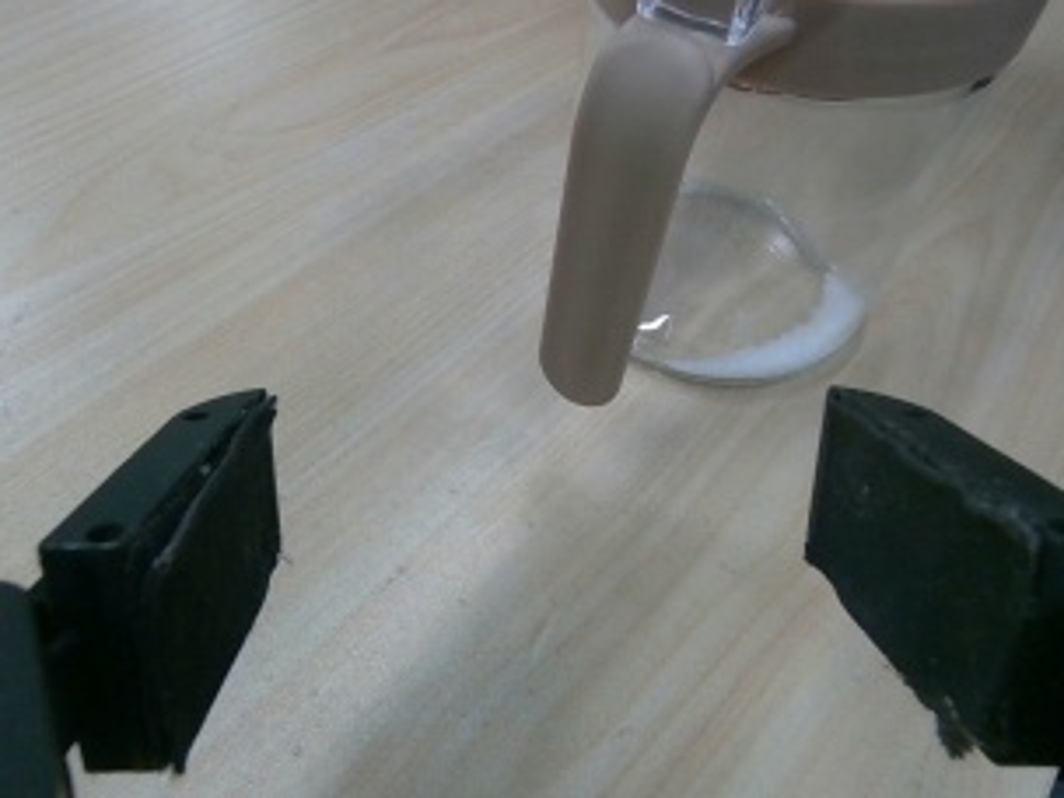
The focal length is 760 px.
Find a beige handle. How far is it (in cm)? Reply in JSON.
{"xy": [663, 68], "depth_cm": 10.5}
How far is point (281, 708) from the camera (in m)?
0.14
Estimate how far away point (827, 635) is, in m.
0.14
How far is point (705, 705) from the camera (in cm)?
13.7
